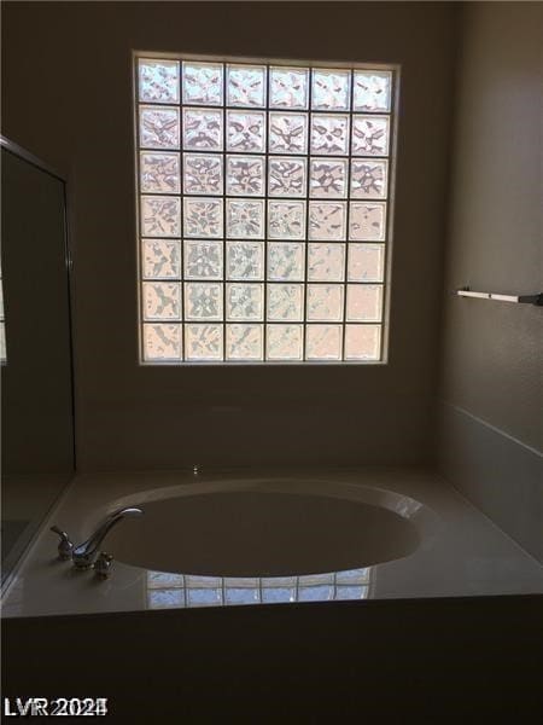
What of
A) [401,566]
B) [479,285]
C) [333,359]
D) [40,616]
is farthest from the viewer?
[333,359]

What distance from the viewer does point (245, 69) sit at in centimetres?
225

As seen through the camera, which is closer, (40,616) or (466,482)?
(40,616)

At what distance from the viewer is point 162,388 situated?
2334 mm

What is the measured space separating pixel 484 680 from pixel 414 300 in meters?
1.39

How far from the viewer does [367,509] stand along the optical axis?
2.19 m

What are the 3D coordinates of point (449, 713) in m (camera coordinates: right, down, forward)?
(0.48, 0.94, 1.55)

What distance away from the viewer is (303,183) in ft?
7.63

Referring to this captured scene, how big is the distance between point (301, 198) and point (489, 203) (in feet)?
2.40

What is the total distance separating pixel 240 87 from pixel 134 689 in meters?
2.08

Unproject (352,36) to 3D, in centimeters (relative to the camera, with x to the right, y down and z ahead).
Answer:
(31, -124, 220)

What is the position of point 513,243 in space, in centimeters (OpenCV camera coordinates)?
(75, -37, 179)

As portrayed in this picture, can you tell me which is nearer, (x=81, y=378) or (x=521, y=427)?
(x=521, y=427)

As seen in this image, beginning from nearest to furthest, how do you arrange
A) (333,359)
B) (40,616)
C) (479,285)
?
1. (40,616)
2. (479,285)
3. (333,359)

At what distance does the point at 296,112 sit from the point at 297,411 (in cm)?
120

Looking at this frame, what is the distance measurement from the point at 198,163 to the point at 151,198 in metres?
0.23

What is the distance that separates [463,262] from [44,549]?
1747mm

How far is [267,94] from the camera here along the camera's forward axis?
7.42 feet

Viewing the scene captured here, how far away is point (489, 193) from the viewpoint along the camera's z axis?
1957 mm

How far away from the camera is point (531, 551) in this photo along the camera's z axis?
1.69 m

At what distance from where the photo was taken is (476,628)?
1524 mm

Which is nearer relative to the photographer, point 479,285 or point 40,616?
point 40,616

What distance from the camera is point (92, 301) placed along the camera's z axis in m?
2.26
